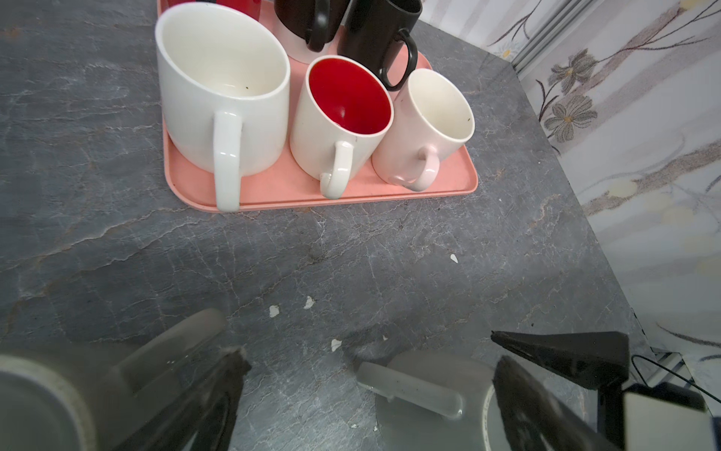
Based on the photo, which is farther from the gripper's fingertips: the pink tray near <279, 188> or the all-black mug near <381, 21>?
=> all-black mug
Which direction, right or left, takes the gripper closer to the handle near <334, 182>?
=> left
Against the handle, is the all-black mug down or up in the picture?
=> up
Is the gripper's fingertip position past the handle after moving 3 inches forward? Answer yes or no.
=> No
